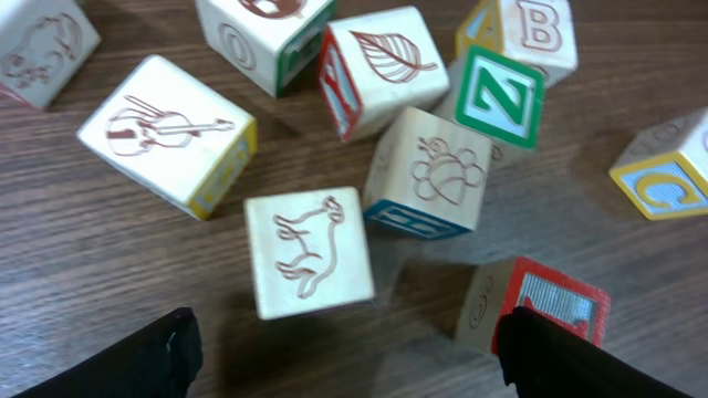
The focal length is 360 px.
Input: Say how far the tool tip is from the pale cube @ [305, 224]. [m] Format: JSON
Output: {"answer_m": 0.030}
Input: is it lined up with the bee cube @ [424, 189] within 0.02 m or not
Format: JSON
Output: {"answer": false}
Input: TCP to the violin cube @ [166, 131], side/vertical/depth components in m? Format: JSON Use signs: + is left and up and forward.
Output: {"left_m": 0.049, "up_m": 0.047, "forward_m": 0.021}
